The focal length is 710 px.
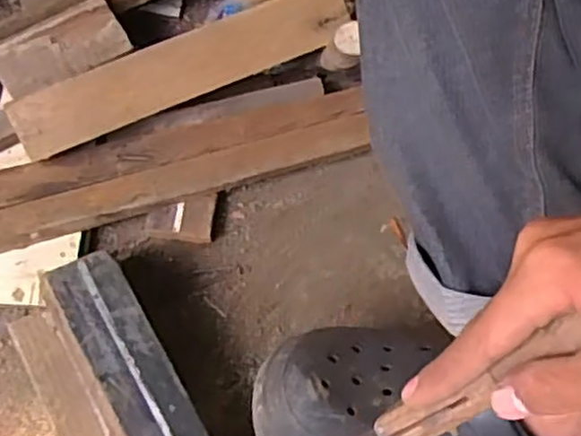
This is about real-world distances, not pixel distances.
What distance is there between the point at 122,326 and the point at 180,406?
2.97 inches

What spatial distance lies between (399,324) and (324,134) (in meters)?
0.19

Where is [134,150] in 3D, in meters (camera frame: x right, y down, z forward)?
(-0.140, -0.061, 0.643)

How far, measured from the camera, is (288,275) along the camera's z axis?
0.65 metres

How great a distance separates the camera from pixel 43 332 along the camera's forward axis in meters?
0.57

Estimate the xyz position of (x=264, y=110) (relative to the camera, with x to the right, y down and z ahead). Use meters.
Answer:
(-0.025, -0.100, 0.658)

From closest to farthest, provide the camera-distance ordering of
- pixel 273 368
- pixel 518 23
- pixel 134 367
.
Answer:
pixel 518 23 → pixel 273 368 → pixel 134 367

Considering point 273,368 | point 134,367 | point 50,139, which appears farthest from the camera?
point 50,139

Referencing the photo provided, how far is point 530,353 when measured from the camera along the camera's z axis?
295mm

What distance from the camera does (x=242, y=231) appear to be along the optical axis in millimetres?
666

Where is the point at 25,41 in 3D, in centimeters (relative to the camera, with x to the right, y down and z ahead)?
(-23.3, -15.5, 63.1)

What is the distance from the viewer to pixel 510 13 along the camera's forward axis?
1.070 feet

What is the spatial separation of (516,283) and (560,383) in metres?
0.04

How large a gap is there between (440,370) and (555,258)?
6.9 centimetres

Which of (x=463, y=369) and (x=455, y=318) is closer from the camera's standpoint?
(x=463, y=369)

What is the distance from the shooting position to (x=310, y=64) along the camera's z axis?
2.217 ft

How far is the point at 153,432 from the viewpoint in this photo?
0.52 metres

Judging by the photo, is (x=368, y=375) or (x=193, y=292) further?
(x=193, y=292)

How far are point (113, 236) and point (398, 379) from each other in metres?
0.31

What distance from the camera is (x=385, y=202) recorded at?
26.58 inches

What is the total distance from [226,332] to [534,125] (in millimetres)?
365

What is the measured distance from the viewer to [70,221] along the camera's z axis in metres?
0.63

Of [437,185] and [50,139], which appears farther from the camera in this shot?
[50,139]
